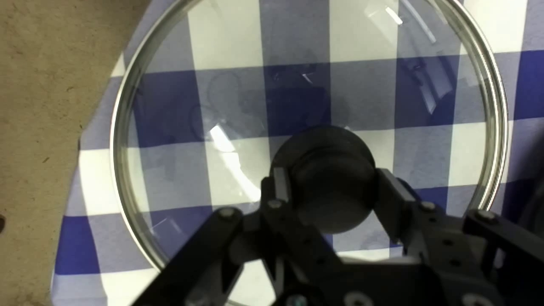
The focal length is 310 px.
- how far away is the lid at 238,111 from the camera in this shot
I need it in cm.
= 19.1
- Distance from the spot at 33,43 to the lid at 238,111 (cm)?
= 90.7
- Depth to the spot at 183,135, please. I need it in cm.
= 19.3
